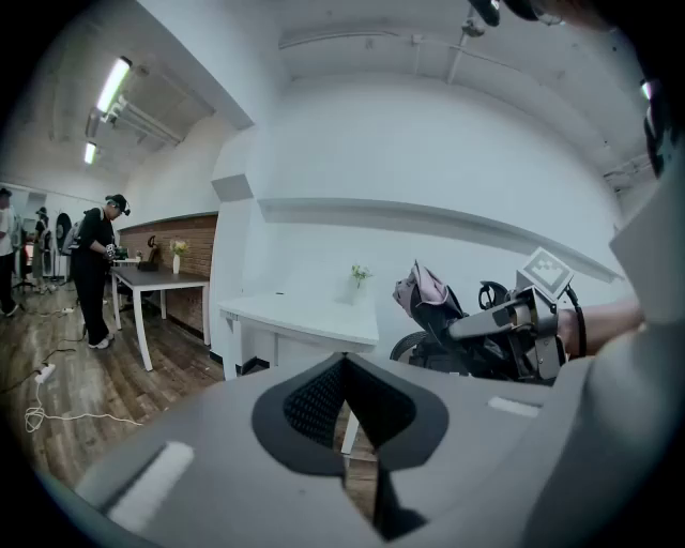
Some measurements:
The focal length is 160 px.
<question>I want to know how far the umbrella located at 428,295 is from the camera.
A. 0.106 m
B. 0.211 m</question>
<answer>B</answer>
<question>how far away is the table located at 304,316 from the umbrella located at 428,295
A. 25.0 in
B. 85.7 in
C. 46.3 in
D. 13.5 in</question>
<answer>A</answer>
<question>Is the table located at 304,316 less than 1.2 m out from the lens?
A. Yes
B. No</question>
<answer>A</answer>
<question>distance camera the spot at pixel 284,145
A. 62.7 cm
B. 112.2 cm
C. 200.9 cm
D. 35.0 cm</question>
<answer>B</answer>
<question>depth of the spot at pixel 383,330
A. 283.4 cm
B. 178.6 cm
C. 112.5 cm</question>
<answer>C</answer>
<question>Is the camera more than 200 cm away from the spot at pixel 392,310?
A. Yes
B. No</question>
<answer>B</answer>
